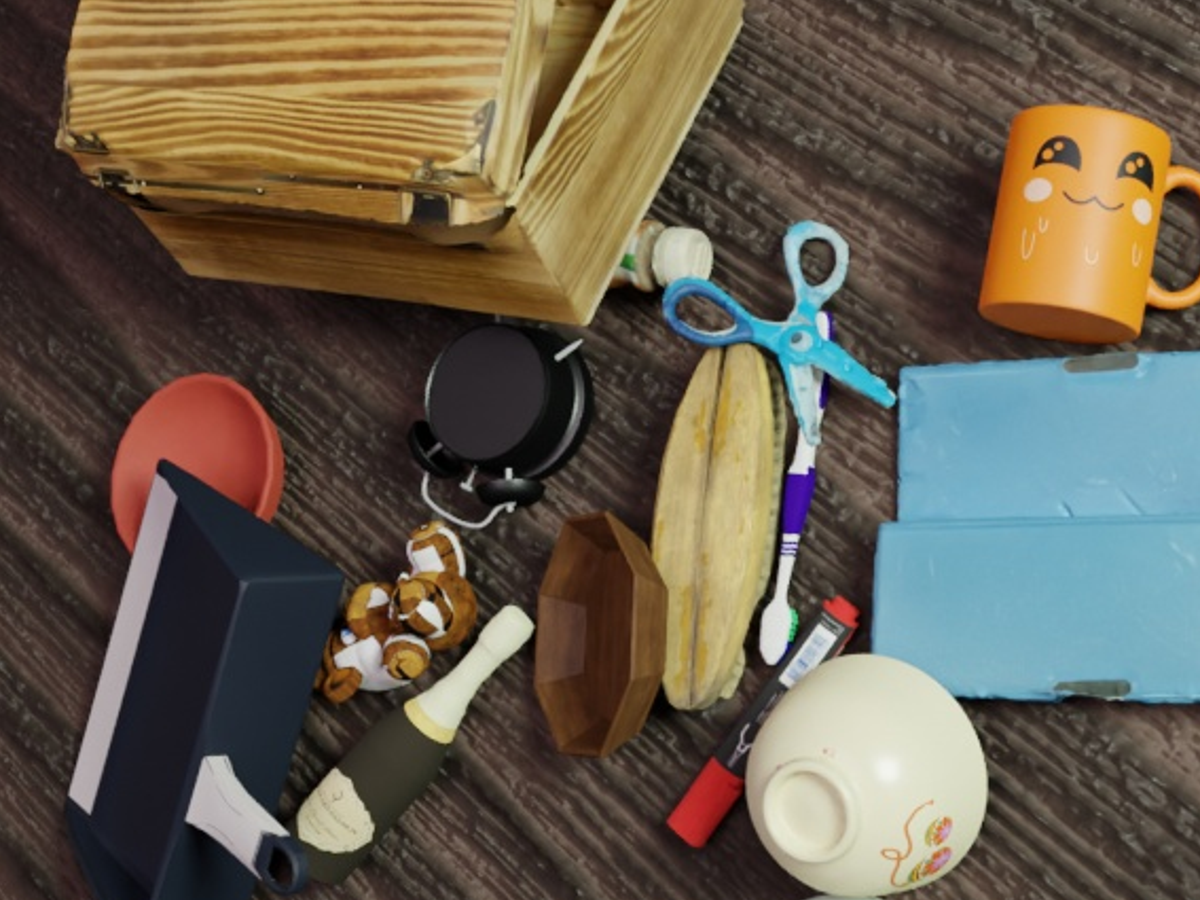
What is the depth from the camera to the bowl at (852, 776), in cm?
91.6
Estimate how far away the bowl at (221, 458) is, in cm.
115.9
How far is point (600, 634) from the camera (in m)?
0.99
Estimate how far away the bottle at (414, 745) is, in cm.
105.9
